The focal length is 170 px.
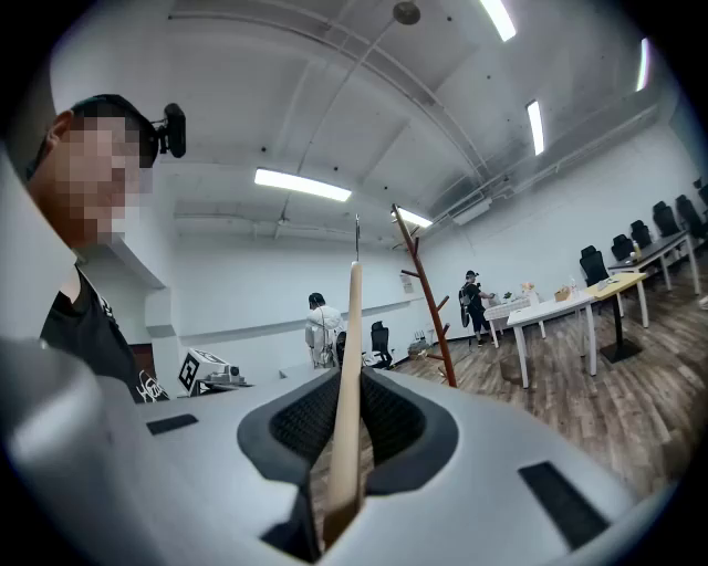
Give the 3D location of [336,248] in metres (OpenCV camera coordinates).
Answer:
(-0.376, -0.732, 3.466)

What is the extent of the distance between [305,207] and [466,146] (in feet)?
9.86

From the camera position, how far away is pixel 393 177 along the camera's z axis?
8.513 ft

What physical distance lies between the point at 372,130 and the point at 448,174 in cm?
185.6

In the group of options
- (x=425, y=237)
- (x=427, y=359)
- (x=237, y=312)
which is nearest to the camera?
(x=237, y=312)

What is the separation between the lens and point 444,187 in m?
3.01

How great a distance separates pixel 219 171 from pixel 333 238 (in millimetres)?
2319

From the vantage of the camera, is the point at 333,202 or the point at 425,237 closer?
the point at 333,202

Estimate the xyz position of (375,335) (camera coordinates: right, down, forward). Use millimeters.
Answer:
(404, 1021, 3133)

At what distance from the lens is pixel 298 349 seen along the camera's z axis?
97.78 inches

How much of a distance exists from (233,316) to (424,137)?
385.6cm

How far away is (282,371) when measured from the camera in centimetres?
210.4

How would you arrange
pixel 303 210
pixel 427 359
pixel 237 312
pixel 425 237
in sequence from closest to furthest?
1. pixel 237 312
2. pixel 303 210
3. pixel 427 359
4. pixel 425 237

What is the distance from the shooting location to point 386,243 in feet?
13.83

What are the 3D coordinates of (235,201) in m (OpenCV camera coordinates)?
(-1.802, -1.225, 2.060)

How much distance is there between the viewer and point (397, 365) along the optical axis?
3568 mm

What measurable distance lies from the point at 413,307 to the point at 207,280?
4.46m

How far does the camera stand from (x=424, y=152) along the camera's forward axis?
2.16 metres

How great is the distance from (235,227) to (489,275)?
5.26m

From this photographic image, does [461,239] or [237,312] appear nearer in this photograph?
[237,312]

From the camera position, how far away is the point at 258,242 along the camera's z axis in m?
2.60

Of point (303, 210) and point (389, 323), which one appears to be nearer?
point (303, 210)

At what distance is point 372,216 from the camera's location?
3326 millimetres
